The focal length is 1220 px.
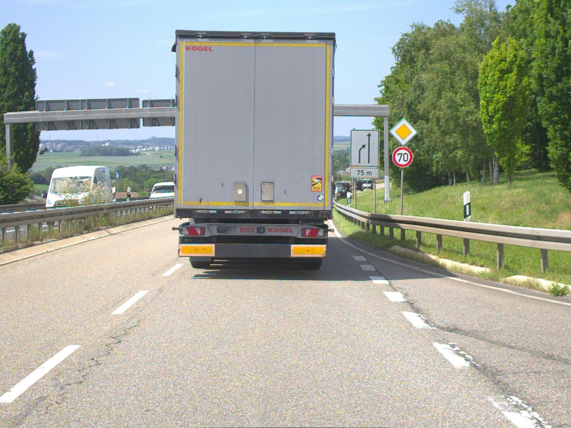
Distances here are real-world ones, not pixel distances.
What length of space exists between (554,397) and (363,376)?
162 centimetres

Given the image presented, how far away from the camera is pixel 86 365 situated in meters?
10.5

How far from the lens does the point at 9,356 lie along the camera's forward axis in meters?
11.0

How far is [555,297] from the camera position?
56.4 feet

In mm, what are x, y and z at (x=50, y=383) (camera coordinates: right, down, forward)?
(-1810, 1300, 9422)

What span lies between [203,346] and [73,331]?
1.81 meters

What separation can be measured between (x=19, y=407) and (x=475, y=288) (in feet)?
36.8

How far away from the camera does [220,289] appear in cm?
1849

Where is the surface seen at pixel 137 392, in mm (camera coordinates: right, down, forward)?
(-1131, 1352, 9345)

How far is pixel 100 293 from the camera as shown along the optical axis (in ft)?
56.5

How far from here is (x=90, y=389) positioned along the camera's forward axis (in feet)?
30.4

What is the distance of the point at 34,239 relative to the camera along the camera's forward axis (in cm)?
2939

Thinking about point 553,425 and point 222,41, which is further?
point 222,41

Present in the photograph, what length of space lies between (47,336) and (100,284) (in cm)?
625

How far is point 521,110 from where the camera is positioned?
173ft

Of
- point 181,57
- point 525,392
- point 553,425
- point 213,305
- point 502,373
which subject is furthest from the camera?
point 181,57

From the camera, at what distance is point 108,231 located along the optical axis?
35.9m

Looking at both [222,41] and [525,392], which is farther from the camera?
[222,41]

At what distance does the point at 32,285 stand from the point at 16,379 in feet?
29.1

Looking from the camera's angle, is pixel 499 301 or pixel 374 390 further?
pixel 499 301

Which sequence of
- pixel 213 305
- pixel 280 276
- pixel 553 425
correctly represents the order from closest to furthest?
pixel 553 425 < pixel 213 305 < pixel 280 276

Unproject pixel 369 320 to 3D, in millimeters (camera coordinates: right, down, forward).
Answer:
(981, 1233, 14246)

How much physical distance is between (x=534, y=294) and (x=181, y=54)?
6.43m
